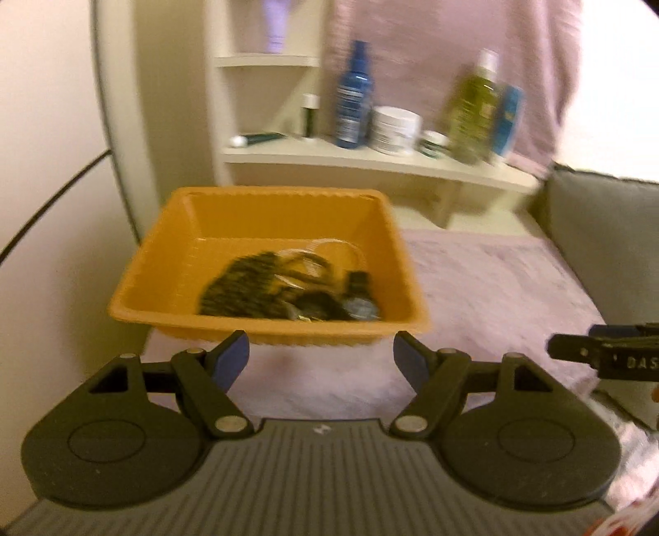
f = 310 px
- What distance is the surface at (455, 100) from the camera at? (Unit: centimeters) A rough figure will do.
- Depth: 39 centimeters.
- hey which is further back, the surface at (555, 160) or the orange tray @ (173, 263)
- The surface at (555, 160) is farther.
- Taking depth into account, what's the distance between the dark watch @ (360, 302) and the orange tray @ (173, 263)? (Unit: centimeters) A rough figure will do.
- Close to 21 centimeters.
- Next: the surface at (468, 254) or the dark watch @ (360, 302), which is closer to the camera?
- the dark watch @ (360, 302)
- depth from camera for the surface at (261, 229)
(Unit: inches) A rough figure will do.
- Approximately 15 inches.
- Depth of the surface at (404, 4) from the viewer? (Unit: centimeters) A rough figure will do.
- It's roughly 29 centimeters from the lens.
